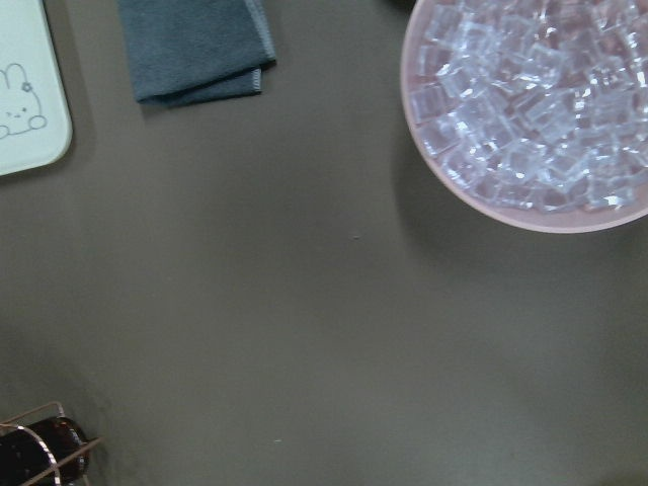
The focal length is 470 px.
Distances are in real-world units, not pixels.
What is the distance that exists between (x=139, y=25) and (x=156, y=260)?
8.12 inches

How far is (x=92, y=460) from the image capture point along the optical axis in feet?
1.536

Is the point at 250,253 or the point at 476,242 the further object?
the point at 250,253

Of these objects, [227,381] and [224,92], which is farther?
[227,381]

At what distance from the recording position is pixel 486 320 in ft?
1.310

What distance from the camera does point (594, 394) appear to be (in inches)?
15.51

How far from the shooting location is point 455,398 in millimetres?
410

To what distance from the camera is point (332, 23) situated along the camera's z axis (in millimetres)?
391

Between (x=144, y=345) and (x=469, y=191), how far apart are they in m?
0.330

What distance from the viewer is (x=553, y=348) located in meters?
0.394

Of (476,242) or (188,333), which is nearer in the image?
(476,242)

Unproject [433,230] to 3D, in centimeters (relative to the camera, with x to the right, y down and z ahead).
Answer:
(9.2, -0.9, 39.7)

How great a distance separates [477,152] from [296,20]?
7.73 inches

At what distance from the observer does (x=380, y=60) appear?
0.389 m

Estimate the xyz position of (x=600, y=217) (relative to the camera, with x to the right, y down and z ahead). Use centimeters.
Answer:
(17.2, -1.5, 29.2)

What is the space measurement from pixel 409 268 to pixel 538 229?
127 mm

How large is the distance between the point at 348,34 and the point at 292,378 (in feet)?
0.999

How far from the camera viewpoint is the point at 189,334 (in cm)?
43.9

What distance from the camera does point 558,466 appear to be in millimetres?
403

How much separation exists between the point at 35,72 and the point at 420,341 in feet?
1.406

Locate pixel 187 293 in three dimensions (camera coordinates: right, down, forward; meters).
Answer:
(-0.128, 0.048, 0.435)
